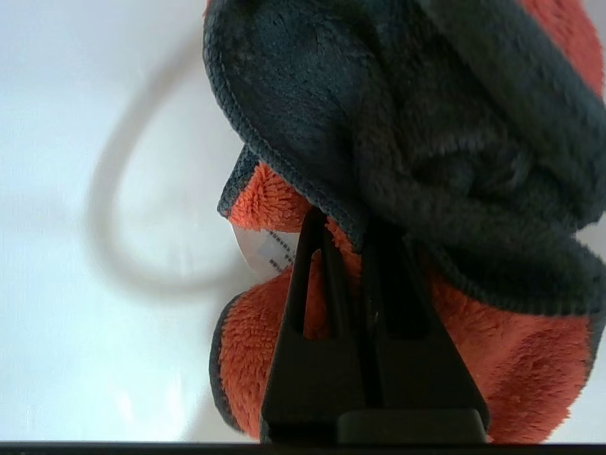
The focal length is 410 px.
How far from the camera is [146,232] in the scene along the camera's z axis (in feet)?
0.609

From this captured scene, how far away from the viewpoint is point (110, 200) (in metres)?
0.184

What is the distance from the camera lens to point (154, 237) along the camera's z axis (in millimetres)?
186

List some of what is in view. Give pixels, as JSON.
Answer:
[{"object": "towel", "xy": [428, 189]}]

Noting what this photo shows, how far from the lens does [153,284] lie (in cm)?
18.8

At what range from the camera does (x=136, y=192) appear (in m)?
0.183

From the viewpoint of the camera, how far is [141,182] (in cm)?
18.3
